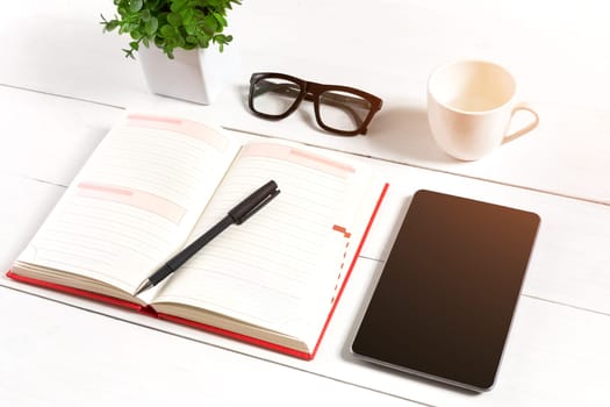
> Tell me how wide the tablet is.
0.11 m
> What is the longest measurement of the black pen?
0.15 m
> Please estimate the real-world length of the eyeglasses, taking its longest visible dimension.
0.12 m
> Give me the longest visible dimension of the open notebook.
0.27 m
